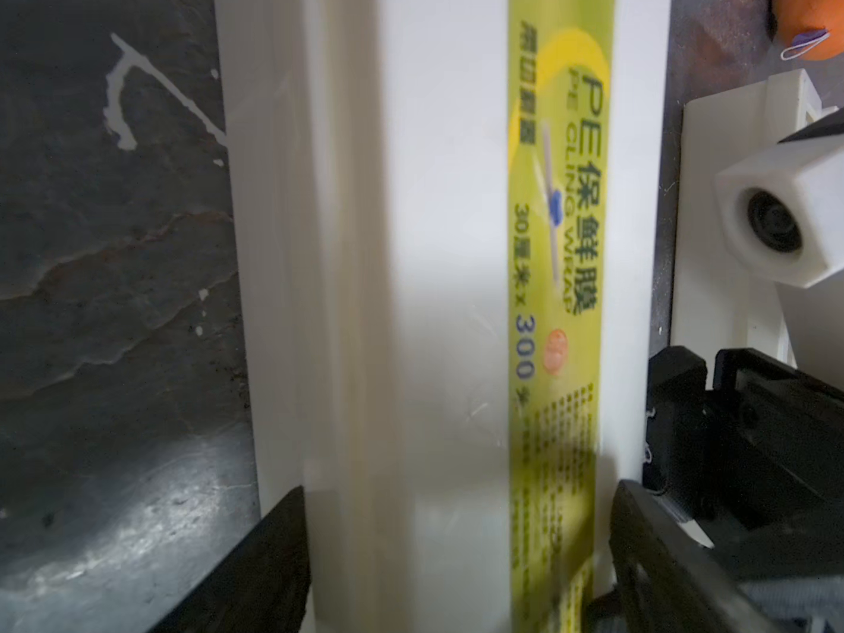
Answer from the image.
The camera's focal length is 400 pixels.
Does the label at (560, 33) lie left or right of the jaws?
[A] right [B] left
[A] right
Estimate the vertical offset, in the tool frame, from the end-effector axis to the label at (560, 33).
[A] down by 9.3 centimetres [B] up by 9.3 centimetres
[B] up by 9.3 centimetres
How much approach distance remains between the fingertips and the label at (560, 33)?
1.6 centimetres.
